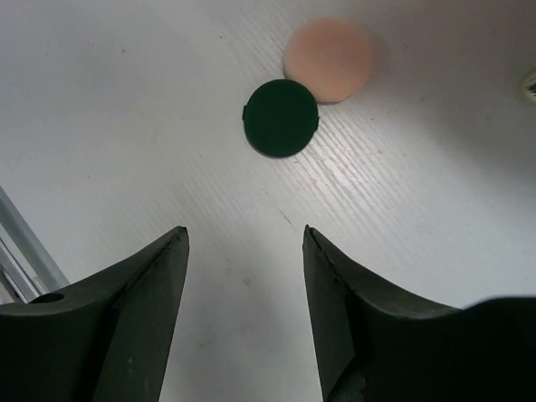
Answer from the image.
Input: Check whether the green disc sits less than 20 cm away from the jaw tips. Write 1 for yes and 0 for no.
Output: 1
